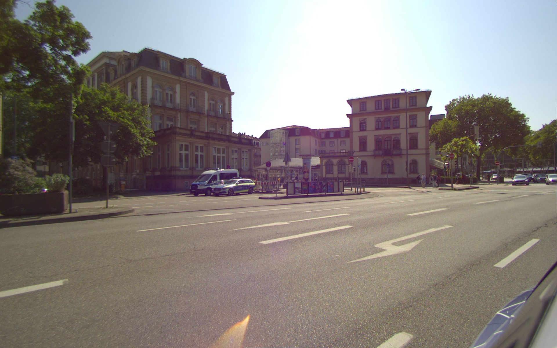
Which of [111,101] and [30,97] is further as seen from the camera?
[111,101]

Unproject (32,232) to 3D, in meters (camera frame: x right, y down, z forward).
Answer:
(-6.36, 1.57, 7.57)

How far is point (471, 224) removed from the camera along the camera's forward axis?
26.3ft

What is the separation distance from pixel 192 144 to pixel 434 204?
27996mm

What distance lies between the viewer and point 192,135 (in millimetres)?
34506

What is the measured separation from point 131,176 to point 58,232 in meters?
27.3

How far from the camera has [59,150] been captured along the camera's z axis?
2568 centimetres

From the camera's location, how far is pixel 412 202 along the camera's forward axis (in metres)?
14.6

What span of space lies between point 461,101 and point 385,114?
30.8 m

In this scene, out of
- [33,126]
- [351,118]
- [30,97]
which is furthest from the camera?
[351,118]

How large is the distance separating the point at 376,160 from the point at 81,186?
150 feet

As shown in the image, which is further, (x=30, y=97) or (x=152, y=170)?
(x=152, y=170)

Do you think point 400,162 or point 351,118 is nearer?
point 400,162

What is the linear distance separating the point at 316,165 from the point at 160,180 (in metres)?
36.4

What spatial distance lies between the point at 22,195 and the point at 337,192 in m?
20.5

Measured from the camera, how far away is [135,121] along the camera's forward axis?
94.3 feet

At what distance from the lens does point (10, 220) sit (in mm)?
9109

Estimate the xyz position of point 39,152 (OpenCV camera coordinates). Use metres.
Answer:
(-21.10, -1.60, 25.77)

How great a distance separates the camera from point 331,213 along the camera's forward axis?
10.6 m

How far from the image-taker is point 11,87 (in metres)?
13.2

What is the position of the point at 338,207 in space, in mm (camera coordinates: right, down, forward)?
(2790, 1572, 12691)

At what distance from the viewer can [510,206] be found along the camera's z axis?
39.9 ft

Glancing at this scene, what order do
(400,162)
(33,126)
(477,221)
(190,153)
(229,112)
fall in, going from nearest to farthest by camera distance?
(477,221)
(33,126)
(190,153)
(229,112)
(400,162)
